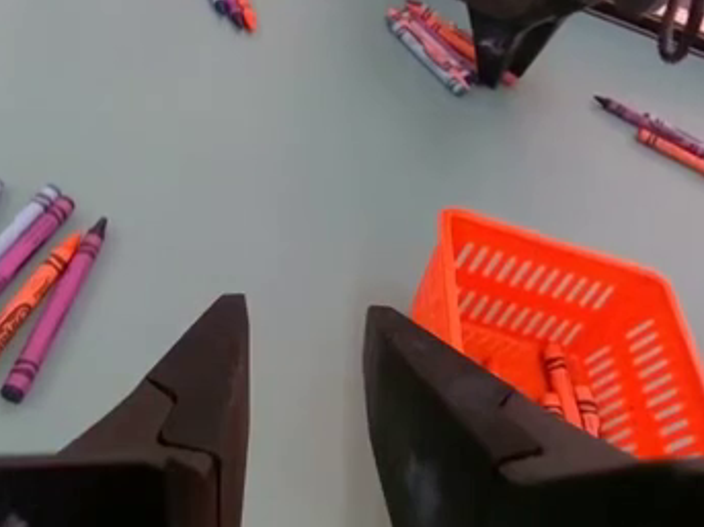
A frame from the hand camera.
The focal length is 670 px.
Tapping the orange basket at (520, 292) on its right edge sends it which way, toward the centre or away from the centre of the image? Toward the centre
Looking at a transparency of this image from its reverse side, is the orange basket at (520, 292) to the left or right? Left
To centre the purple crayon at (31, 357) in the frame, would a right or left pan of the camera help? Left
